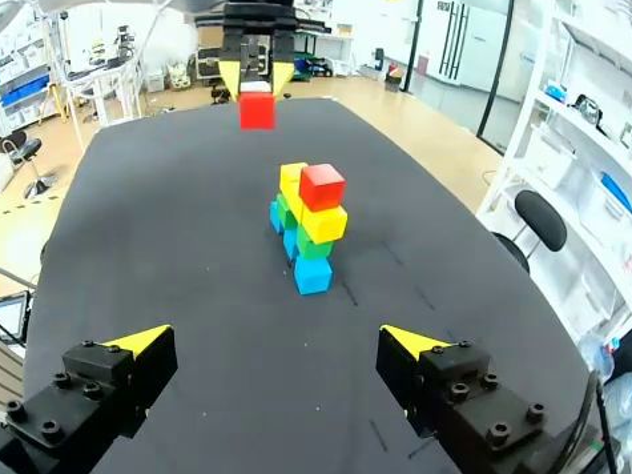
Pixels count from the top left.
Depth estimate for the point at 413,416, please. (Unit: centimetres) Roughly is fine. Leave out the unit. 7
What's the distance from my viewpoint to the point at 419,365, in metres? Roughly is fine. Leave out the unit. 0.07
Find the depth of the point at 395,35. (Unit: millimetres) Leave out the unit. 3870
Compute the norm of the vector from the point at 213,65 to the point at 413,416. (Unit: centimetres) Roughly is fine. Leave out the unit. 362
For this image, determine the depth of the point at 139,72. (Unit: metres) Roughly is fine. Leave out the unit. 2.51
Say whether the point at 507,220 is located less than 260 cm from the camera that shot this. Yes
